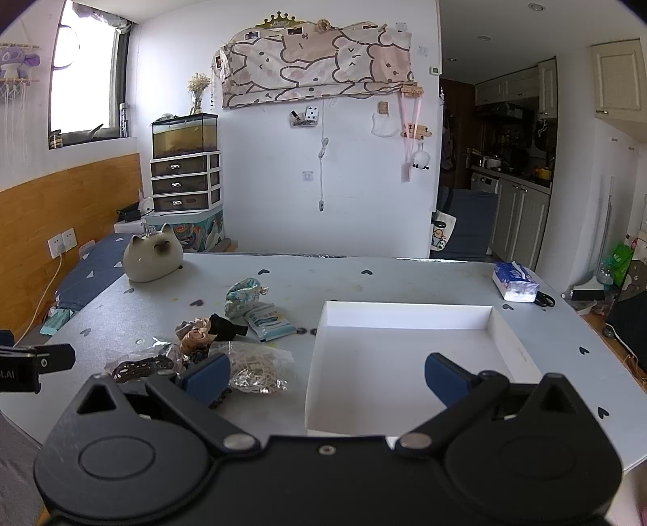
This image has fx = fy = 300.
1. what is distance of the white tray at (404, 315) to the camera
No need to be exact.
0.52 meters.
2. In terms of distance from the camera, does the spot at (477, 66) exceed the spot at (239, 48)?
Yes.
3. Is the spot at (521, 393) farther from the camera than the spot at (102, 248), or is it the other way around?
The spot at (102, 248).
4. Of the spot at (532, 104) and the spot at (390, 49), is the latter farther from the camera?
No.
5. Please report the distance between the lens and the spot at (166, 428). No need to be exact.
0.05 meters.
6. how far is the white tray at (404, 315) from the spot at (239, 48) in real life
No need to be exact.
1.52 meters.
